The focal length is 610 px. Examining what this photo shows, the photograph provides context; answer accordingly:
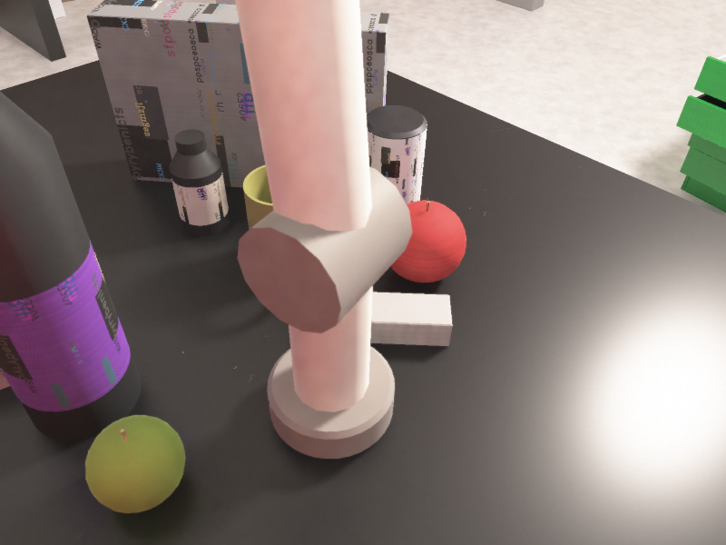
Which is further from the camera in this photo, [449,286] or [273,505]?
[449,286]

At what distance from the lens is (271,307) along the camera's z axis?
0.393 metres

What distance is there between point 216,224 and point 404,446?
0.328 meters

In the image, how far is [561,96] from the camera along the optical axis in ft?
8.405

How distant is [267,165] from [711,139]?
168.0cm

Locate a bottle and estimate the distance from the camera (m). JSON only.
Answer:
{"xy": [199, 185], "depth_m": 0.630}

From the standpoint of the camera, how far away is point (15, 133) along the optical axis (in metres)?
0.343

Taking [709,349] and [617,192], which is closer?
[709,349]

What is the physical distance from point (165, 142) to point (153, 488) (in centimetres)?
42.9

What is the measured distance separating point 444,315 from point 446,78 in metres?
2.313

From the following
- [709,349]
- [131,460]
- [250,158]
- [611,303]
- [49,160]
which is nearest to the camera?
[49,160]

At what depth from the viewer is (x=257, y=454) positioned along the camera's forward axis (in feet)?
1.568

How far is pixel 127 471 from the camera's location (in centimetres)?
40.5

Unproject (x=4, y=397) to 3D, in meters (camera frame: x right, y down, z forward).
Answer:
(-0.300, 0.105, 0.513)

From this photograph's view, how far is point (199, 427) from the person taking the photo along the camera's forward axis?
495 mm

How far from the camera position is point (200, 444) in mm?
484

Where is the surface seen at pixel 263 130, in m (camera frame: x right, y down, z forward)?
(-0.053, -0.075, 0.325)

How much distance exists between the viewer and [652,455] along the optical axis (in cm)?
48.4
